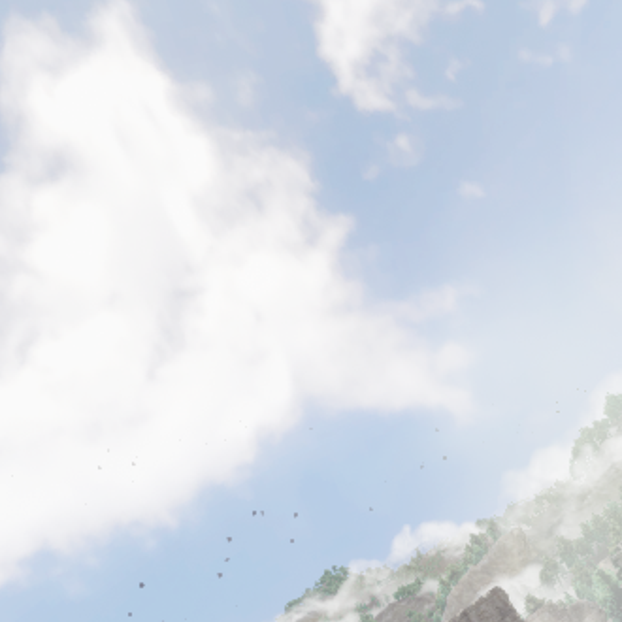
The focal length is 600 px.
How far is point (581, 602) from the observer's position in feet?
161

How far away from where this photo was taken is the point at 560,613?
49154 mm

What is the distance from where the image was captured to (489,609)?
31047 mm

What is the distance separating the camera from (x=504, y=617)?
1201 inches
